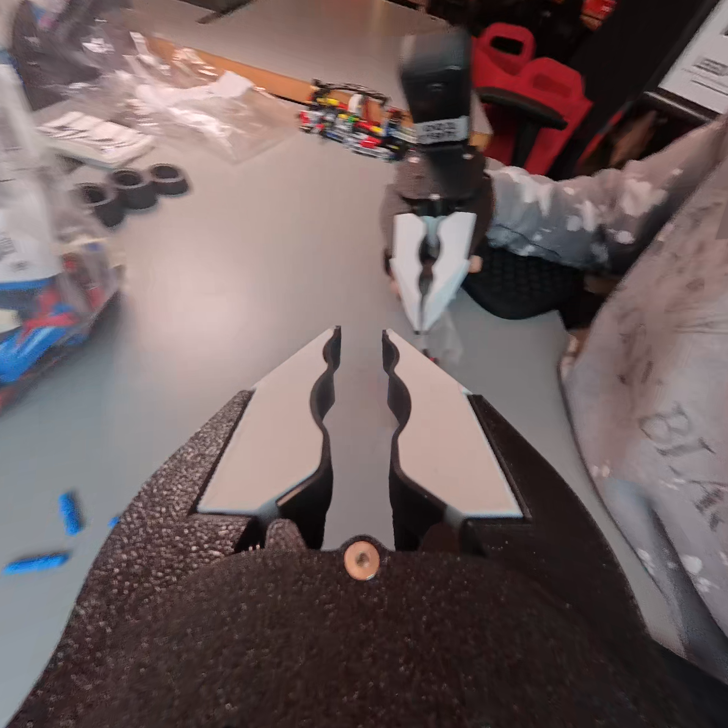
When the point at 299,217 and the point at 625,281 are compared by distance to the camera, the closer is the point at 625,281.
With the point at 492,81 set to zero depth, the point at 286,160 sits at -37 cm.
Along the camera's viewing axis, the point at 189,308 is 27 cm out.
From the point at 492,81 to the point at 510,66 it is 36 cm.
